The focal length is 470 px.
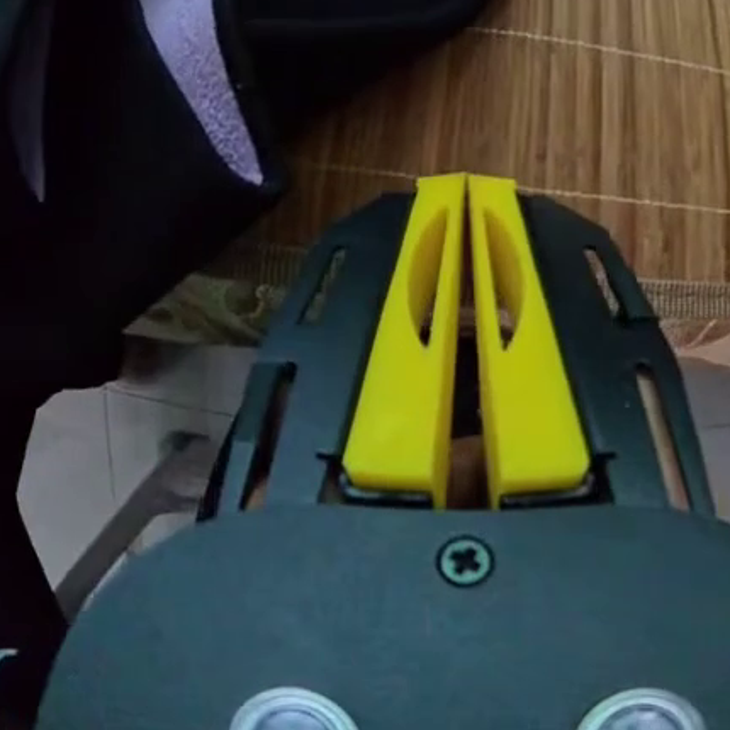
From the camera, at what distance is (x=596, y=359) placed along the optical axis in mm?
72

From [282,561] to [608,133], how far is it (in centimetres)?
19.5

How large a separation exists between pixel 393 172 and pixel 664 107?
128mm

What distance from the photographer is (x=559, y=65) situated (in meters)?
0.16

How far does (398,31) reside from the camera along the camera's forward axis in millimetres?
149

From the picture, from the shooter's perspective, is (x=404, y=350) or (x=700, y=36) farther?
(x=700, y=36)

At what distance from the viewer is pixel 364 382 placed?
0.08 meters

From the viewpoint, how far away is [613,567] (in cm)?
5.0

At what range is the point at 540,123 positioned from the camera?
0.17 m

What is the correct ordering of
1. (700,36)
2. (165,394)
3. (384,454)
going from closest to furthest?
(384,454) → (700,36) → (165,394)

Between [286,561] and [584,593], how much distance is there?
0.04 meters

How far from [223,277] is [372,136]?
3.43 inches

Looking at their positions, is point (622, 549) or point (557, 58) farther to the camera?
point (557, 58)

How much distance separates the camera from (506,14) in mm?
158

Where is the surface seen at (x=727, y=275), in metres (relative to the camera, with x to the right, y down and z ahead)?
(0.159, -0.029, 0.167)

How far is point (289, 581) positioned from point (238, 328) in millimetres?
203

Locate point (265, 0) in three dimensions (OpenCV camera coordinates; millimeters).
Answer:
(-50, -143, 156)

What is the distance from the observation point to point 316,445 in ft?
0.24

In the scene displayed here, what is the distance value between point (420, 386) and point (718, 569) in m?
0.05

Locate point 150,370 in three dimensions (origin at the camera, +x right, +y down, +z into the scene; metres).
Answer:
(-0.404, 0.031, 0.883)

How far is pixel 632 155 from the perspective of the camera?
0.16 meters

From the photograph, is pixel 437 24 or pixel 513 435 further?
pixel 437 24

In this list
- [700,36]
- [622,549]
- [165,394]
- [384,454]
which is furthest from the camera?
[165,394]
